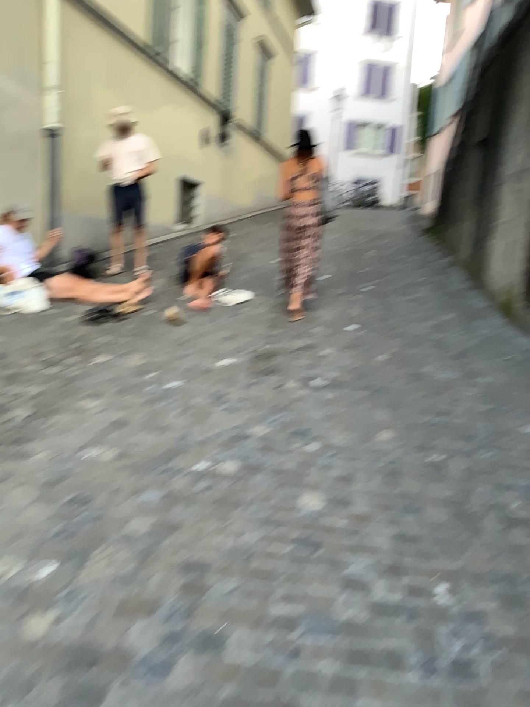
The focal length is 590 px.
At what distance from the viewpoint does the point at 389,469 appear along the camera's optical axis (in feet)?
9.02

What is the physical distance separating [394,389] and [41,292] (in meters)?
3.01

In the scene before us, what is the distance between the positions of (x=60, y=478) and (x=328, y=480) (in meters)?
1.13

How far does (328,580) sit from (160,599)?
0.56 m

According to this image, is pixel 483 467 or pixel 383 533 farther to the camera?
pixel 483 467

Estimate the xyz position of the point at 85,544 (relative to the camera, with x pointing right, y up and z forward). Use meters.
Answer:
(-0.61, -0.68, 2.00)

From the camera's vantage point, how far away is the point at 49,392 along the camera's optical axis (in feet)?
10.5

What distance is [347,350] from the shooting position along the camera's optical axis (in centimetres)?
460

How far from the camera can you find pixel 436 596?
1.92 meters

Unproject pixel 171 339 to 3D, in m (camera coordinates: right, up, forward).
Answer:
(-0.68, 0.04, 4.28)

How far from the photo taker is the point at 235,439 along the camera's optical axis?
2.89 m

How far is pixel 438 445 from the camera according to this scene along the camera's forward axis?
120 inches

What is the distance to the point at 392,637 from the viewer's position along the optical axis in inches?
67.3

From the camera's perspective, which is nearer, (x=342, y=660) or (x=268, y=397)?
(x=342, y=660)

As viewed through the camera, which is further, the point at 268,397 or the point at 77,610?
the point at 268,397

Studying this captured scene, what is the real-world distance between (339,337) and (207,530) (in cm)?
302

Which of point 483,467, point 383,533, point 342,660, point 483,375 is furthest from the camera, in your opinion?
point 483,375

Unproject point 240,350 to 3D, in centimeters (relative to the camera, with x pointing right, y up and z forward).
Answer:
(-17, -4, 425)

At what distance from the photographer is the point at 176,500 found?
2.31 meters

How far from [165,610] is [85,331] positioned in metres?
2.85

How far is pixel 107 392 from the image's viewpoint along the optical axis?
329 centimetres

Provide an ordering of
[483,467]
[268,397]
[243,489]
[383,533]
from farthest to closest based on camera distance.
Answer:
[268,397] → [483,467] → [243,489] → [383,533]

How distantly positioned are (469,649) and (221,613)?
2.38 feet
